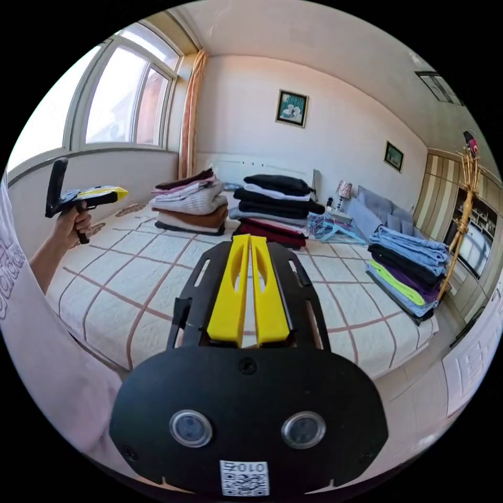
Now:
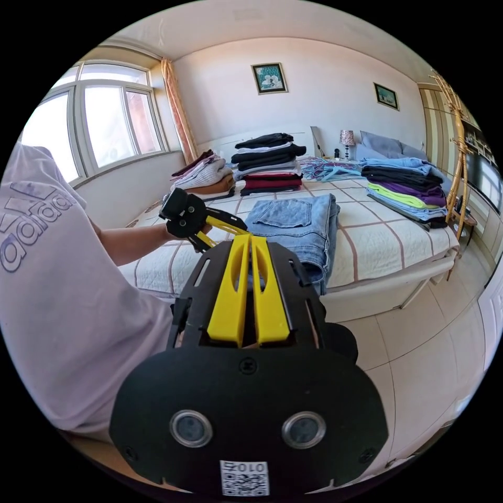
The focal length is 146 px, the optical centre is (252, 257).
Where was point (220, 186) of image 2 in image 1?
[211, 220]
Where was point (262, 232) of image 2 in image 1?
hidden
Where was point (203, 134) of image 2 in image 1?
[206, 144]
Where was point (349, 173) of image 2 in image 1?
[347, 234]
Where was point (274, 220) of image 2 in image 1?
hidden
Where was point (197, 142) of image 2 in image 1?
[197, 149]
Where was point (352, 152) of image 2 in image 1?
[344, 204]
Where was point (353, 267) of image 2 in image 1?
hidden
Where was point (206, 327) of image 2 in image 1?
on the gripper
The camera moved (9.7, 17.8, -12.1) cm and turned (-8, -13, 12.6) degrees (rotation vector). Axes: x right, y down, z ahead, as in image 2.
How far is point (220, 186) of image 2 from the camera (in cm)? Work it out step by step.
In image 1: (211, 220)
Lens distortion: too large to triangulate
Depth by eye: about 78.2 cm
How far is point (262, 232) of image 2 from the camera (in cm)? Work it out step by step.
In image 1: hidden, so can't triangulate
Depth by eye: about 40.2 cm
